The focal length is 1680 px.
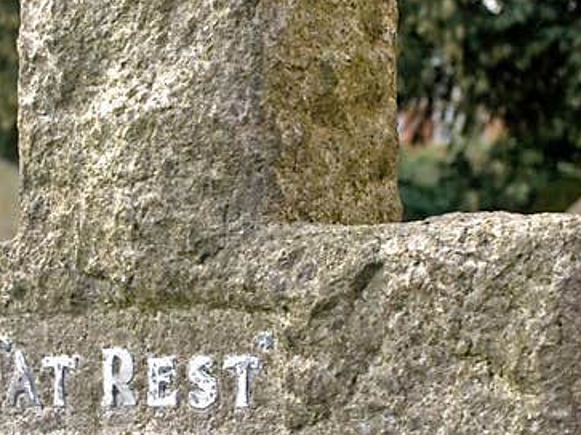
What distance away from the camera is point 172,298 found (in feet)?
8.02

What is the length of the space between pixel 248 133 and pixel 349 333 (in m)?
0.33

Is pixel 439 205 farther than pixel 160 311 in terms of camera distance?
Yes

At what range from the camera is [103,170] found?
2.52 metres

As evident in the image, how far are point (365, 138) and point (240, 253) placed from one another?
330 millimetres

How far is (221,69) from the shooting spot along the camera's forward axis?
241cm

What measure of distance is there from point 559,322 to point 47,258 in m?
0.86

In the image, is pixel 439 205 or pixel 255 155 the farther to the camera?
pixel 439 205

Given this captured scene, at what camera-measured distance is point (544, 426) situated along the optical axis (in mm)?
2099

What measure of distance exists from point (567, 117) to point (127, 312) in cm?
700

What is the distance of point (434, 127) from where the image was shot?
10.9m

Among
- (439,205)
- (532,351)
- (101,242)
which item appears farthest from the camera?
(439,205)

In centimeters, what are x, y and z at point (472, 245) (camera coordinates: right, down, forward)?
(24, 4, 218)

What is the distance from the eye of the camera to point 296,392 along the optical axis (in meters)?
2.31

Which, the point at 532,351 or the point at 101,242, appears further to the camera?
the point at 101,242

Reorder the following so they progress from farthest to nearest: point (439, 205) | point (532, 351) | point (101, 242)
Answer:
point (439, 205)
point (101, 242)
point (532, 351)

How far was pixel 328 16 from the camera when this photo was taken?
8.26ft

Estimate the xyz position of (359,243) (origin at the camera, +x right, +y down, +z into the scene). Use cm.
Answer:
(9, 4, 229)

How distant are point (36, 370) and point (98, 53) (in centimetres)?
50

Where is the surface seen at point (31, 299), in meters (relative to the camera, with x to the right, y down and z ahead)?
(-0.40, 0.13, 2.60)

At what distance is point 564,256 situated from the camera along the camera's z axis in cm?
209

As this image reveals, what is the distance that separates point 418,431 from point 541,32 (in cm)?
675

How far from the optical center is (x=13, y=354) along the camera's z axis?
2.61 m
